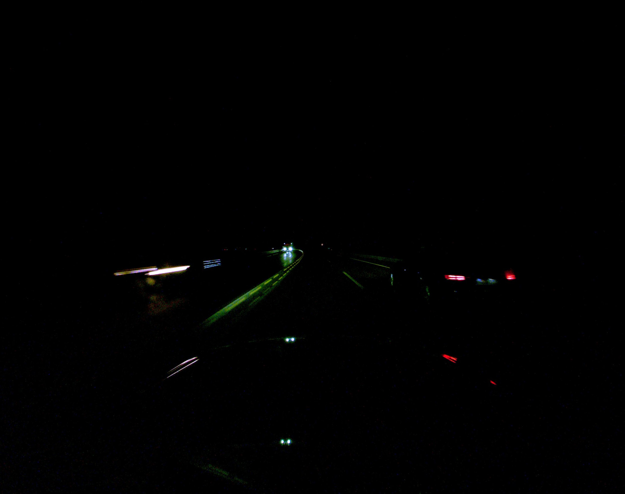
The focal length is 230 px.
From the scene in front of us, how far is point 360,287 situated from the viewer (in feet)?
28.8

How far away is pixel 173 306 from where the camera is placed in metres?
6.31

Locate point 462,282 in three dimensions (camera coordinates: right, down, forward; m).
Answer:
(2.89, 0.73, 4.64)

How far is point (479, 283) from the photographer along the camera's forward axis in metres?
4.24

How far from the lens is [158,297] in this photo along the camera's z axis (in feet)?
24.5

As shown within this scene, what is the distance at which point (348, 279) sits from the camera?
1104cm

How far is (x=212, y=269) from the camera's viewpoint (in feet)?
40.1

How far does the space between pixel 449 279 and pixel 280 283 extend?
671 centimetres

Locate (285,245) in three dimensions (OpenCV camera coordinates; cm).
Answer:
(-1008, -4, 7506)

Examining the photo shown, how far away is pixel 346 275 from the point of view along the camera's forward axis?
12705 mm

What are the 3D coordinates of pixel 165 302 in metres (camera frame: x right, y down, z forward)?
(-4.39, 1.63, 6.76)

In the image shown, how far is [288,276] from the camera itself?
12.8m

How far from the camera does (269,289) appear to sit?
26.0 ft

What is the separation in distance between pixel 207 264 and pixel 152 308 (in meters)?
5.71

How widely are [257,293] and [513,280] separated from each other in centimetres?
563

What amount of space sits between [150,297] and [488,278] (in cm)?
926
